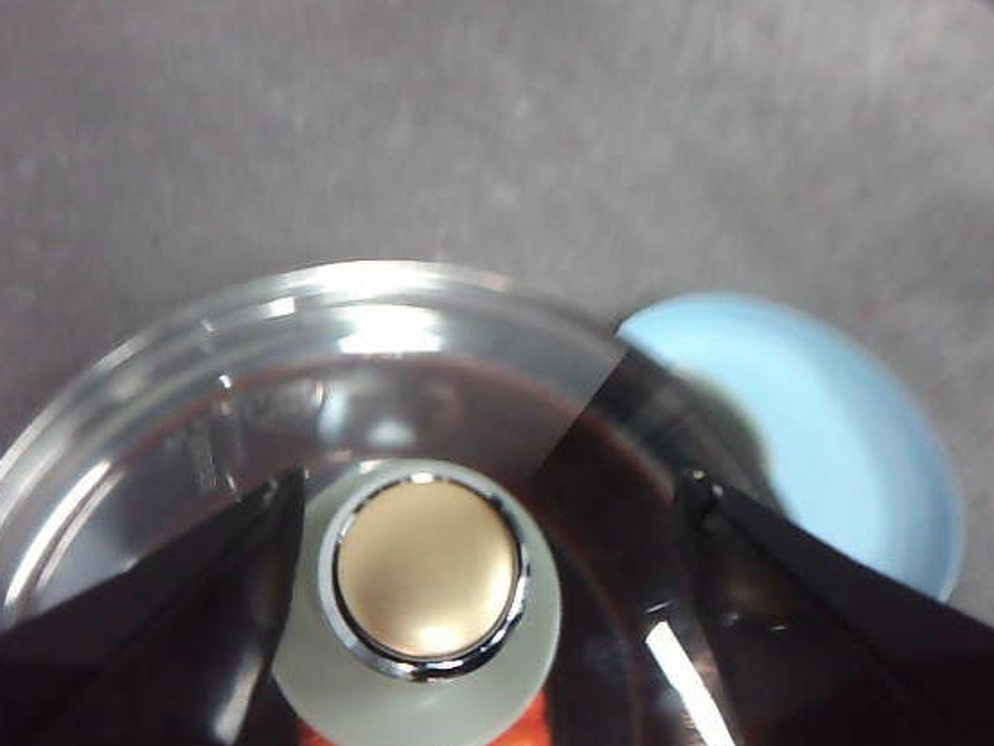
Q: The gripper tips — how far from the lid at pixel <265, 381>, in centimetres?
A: 17 cm.
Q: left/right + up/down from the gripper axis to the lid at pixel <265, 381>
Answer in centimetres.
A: Left by 8 cm, then down by 4 cm.
